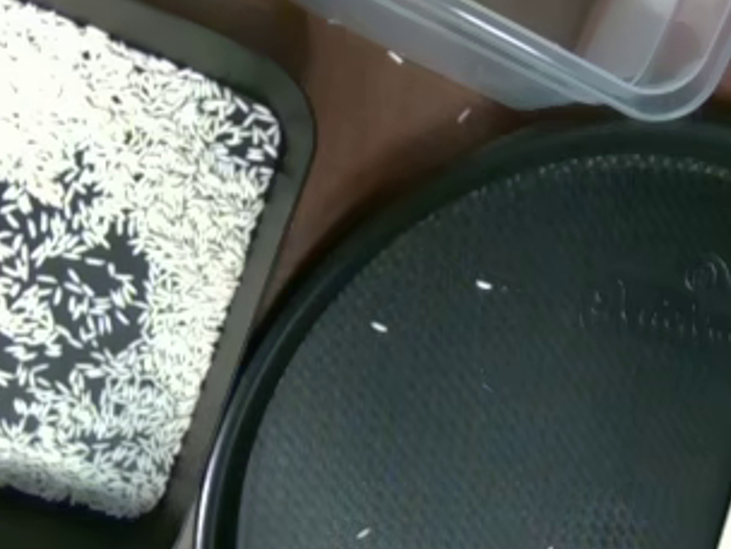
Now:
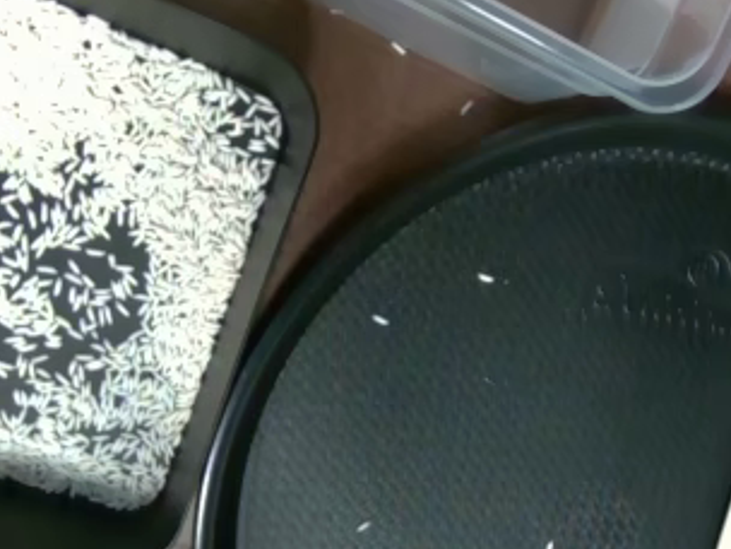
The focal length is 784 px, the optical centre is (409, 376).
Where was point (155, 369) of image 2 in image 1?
[154, 377]
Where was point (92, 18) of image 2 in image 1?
[91, 29]
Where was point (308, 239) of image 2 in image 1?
[307, 247]
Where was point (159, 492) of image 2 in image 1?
[160, 500]
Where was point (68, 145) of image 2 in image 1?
[67, 155]
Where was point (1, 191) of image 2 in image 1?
[0, 201]
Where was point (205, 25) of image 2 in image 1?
[203, 35]
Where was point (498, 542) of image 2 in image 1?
[498, 548]
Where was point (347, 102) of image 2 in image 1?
[345, 111]
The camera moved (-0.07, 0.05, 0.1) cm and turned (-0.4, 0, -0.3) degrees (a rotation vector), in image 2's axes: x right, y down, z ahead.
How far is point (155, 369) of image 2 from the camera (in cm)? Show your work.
In image 1: (154, 377)
Lens distortion: small
Corrected for the turn = (154, 377) rotated by (0.4, 0, 0.3) degrees = (154, 370)
Parallax in x = 154 − 155 = -1 px, too small to triangulate
Depth ≈ 29.3 cm
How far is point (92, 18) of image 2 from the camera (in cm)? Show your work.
In image 1: (91, 29)
Lens distortion: small
Corrected for the turn = (91, 29) rotated by (0.4, 0, 0.3) degrees = (92, 21)
Parallax in y = 21 − 18 = 3 px, too small to triangulate
Depth ≈ 26.2 cm
